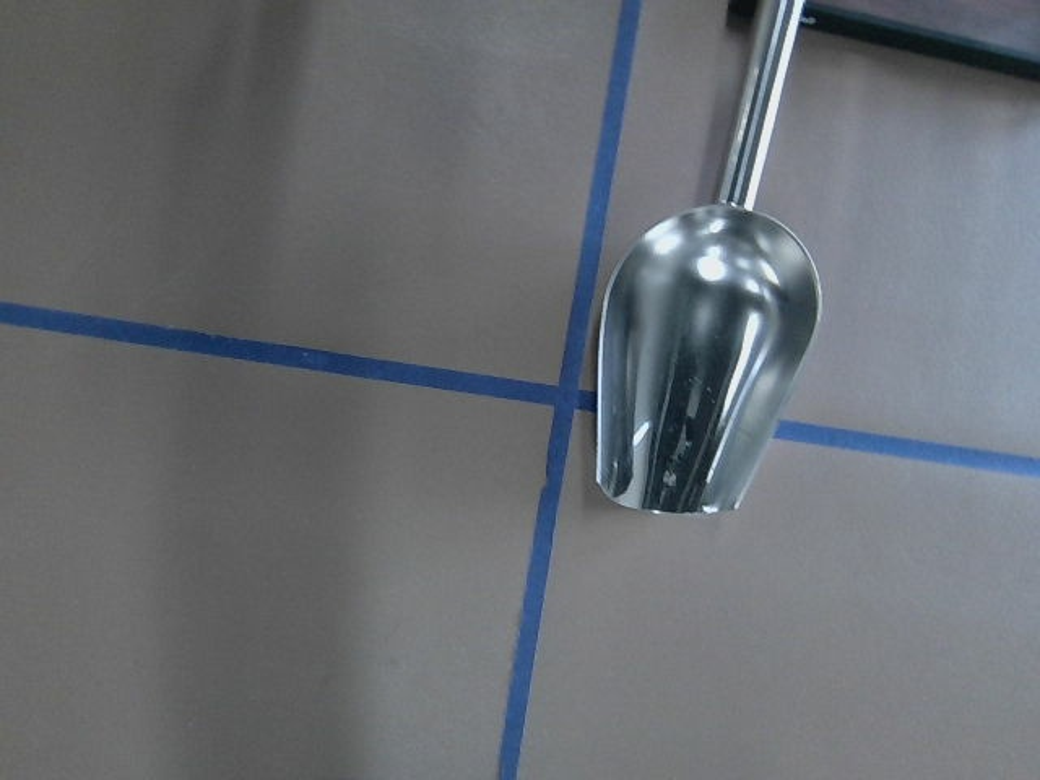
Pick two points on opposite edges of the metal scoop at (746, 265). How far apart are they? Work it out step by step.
True size ≈ 7.9 cm
Edge pixels: (653, 229), (819, 294)
Apparent size = sqrt((819 - 653)^2 + (294 - 229)^2) = 178 px
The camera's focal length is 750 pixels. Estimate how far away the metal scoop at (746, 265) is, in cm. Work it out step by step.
Depth = focal length * true size / apparent size = 750 * 7.9 / 178 = 33.3 cm
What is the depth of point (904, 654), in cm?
38.5
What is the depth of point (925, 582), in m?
0.385
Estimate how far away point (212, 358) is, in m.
0.350
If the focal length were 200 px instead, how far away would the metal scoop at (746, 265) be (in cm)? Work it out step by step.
Depth = focal length * true size / apparent size = 200 * 7.9 / 178 = 8.9 cm
